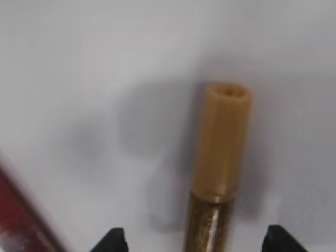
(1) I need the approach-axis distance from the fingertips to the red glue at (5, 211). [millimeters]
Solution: 15 mm
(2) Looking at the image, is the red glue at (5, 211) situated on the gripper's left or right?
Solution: Left
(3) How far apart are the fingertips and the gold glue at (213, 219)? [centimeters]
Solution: 1.0 cm
